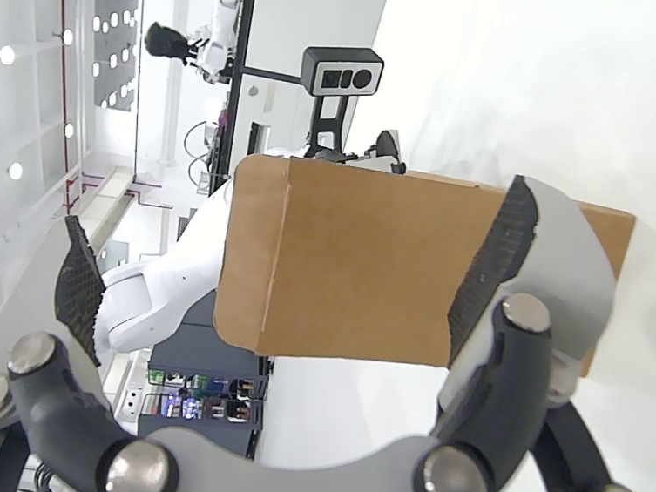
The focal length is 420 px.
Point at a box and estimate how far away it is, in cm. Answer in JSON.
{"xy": [340, 260], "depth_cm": 16.3}
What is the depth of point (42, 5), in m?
5.51
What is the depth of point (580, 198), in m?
0.21
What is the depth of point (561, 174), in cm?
23.1
